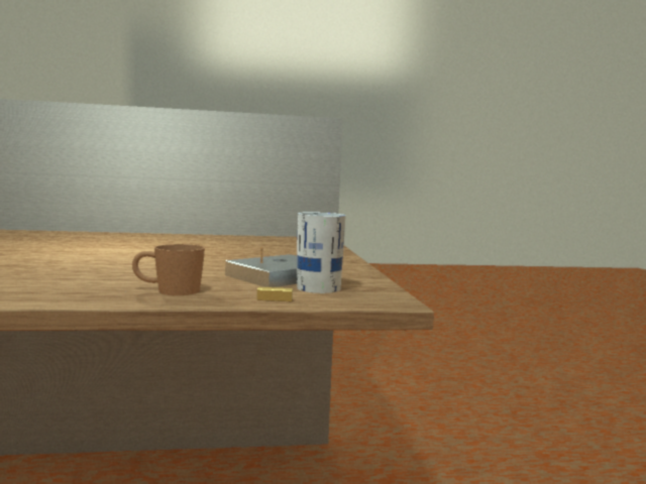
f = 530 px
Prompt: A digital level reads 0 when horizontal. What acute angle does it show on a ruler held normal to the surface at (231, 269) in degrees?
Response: 0°

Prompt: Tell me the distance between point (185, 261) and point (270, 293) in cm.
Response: 14 cm

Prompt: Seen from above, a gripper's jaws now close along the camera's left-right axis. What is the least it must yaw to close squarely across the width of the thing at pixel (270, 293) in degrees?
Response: 89°

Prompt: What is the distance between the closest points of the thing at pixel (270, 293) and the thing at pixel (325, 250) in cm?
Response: 6 cm

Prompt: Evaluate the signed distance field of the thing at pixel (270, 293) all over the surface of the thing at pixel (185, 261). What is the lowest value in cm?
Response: 10 cm

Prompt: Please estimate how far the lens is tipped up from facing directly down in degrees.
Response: 83°

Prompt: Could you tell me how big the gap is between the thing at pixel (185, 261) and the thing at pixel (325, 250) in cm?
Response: 16 cm

